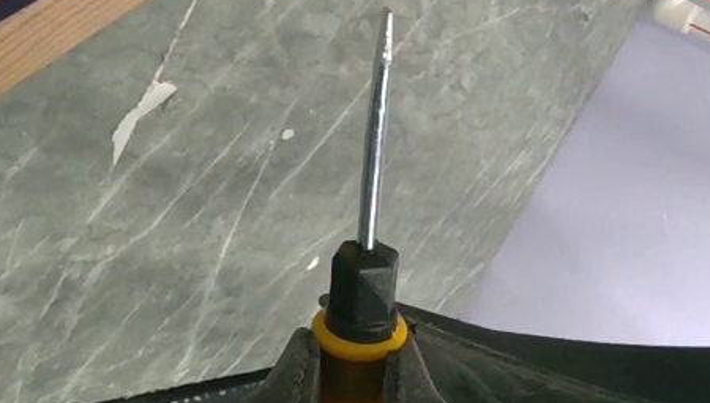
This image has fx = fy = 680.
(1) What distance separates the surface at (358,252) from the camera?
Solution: 4.8 inches.
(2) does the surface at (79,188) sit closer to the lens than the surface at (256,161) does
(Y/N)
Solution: Y.
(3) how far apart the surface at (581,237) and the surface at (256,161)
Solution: 22.7 inches.
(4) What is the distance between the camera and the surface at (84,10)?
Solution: 6.5 inches.
